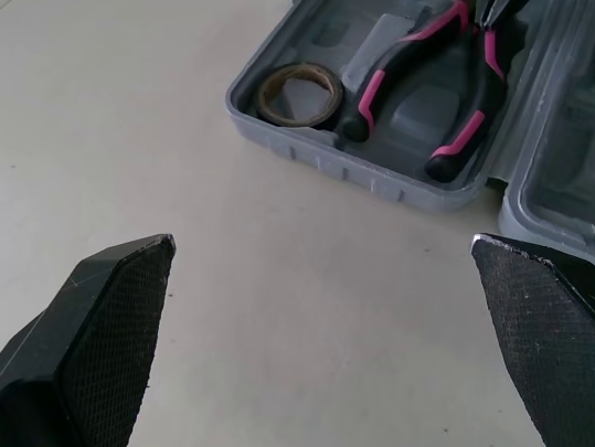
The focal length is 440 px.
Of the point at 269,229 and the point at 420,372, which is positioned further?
the point at 269,229

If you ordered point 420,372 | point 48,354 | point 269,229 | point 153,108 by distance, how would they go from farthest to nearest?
point 153,108 → point 269,229 → point 420,372 → point 48,354

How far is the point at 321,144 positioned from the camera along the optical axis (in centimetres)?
18.2

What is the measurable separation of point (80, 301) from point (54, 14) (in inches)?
10.81

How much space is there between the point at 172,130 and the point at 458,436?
0.579ft

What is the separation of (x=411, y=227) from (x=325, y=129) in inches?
2.32

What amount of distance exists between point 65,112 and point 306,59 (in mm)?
130

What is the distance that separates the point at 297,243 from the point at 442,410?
8.0 centimetres

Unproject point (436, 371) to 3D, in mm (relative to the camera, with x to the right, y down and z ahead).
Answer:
(49, 52, 157)

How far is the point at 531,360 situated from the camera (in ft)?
0.265

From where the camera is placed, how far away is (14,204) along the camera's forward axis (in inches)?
7.87

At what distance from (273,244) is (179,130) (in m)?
0.079

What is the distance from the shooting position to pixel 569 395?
0.070 m

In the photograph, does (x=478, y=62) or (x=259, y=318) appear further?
(x=478, y=62)

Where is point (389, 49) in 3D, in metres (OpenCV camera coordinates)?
(0.042, -0.081, 0.203)

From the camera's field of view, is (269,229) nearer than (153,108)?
Yes

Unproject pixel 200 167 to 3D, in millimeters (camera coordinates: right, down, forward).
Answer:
(-45, -26, 201)

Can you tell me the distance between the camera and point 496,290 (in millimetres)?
94

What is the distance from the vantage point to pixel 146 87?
228 mm

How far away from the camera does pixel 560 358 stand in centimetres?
7.2

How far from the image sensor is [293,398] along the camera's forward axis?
155 mm

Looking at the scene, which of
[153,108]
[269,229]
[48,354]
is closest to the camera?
[48,354]

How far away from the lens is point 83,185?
0.202 metres
